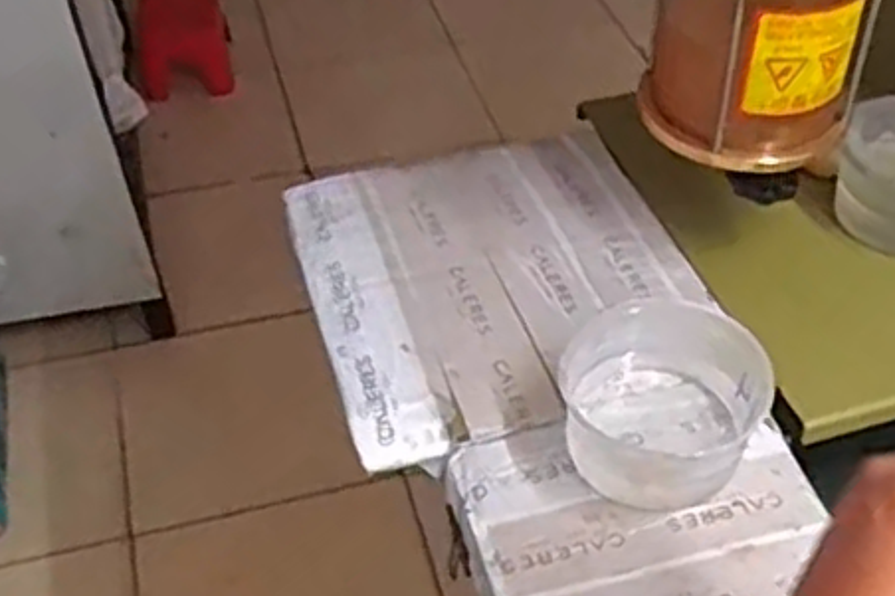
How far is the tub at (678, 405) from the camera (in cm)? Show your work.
Edge pixels: (560, 393), (775, 393)
Physical span ~ 12.5 cm
Span in pixels = 775 - 560 = 215 px
Focal length ~ 1130 px
Distance = focal length * physical span / span in pixels = 1130 * 12.5 / 215 = 65.7 cm
